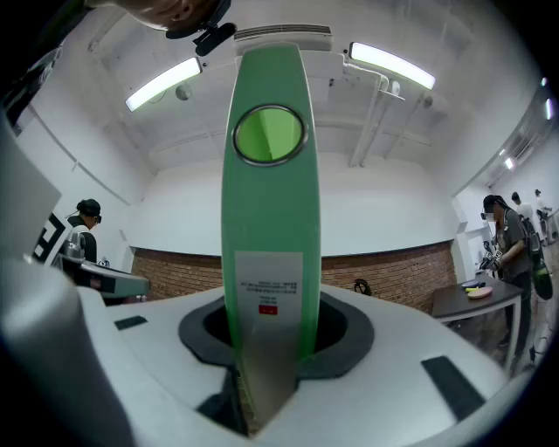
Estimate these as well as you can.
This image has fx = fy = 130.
The spot at pixel (197, 169) has a depth from the camera of 2.04 m.
The image puts the spot at pixel (397, 213) at a depth of 1.42 m.
The depth of the spot at pixel (203, 143) is 1.79 m.
Of the spot at pixel (242, 216) and the spot at pixel (179, 199), the more remote from the camera is the spot at pixel (179, 199).
From the lens, the spot at pixel (249, 331) is about 0.06 m away.
From the lens, the spot at pixel (230, 290) is about 0.06 m away.
Measured in 3D, the distance from the spot at pixel (242, 216) to the spot at pixel (197, 169) is 2.57 m.
